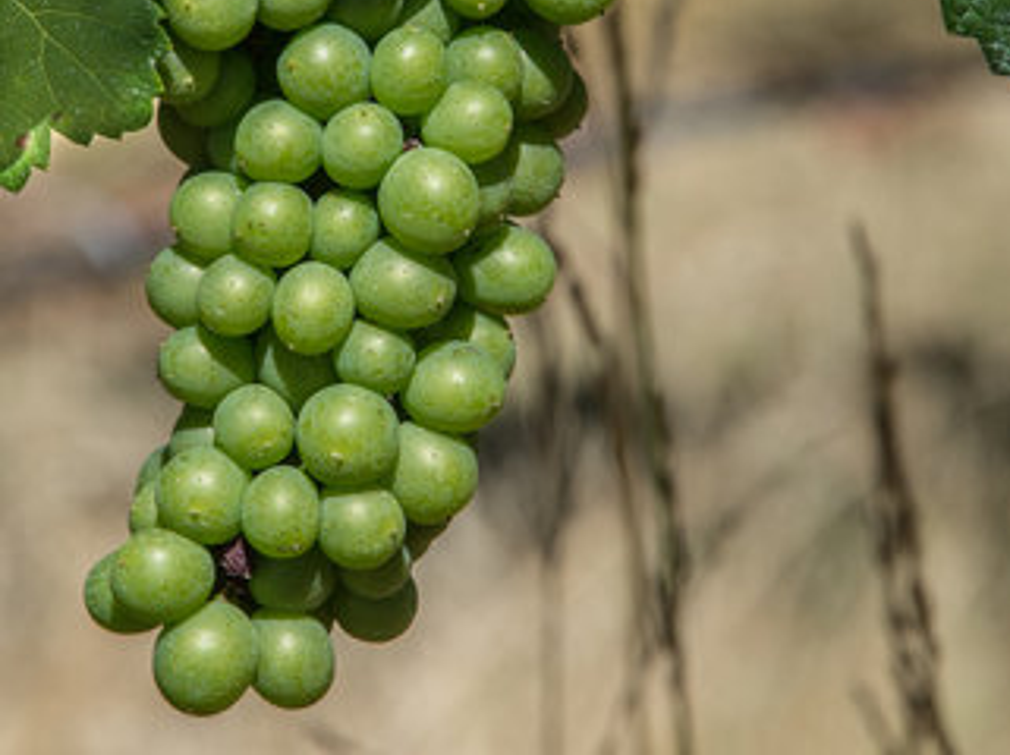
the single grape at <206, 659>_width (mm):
14
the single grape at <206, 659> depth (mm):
371
